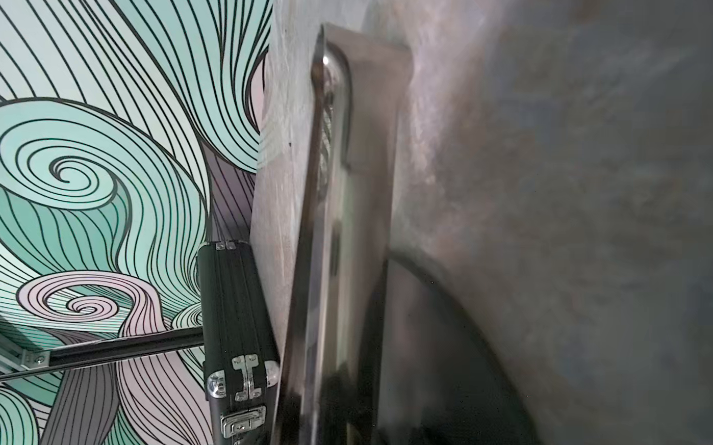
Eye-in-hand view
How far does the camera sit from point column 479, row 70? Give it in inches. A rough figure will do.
3 inches.
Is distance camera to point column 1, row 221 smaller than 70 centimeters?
Yep.
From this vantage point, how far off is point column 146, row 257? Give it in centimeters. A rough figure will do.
47 centimeters.
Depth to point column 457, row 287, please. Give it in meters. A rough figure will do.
0.09 meters.
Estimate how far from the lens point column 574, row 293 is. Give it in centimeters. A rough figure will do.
6 centimeters.
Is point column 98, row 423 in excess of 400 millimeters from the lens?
Yep.
